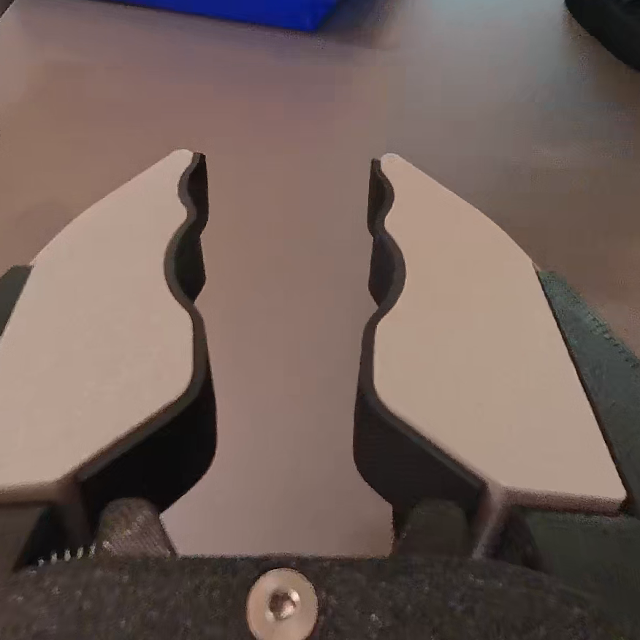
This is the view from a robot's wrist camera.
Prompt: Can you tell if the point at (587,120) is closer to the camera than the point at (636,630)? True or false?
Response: False

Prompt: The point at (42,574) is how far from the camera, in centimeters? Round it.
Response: 6

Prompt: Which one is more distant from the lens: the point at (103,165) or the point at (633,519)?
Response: point at (103,165)

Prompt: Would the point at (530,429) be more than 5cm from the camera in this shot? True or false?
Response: True

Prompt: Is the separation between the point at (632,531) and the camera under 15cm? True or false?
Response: True

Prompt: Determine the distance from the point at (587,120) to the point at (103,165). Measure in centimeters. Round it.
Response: 25

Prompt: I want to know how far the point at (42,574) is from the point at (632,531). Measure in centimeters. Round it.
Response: 6

